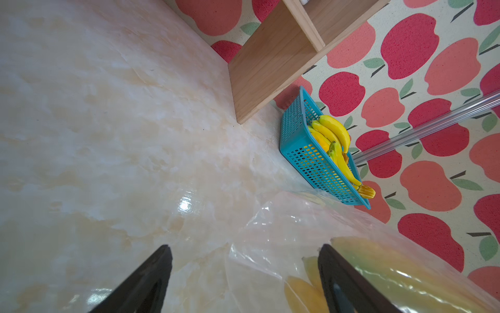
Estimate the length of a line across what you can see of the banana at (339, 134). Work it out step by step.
Physical size: about 14.0 cm
Edge pixels: (324, 114), (349, 146)
Apparent size = sqrt((349 - 324)^2 + (146 - 114)^2) = 41 px
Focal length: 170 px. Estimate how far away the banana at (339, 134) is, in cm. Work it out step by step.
Depth = focal length * physical size / apparent size = 170 * 14.0 / 41 = 58.0 cm
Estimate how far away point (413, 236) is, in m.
0.624
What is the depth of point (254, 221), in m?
0.303
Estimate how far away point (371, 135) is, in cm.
78.3
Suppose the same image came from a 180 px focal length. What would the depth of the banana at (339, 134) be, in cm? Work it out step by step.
Depth = focal length * physical size / apparent size = 180 * 14.0 / 41 = 61.5 cm
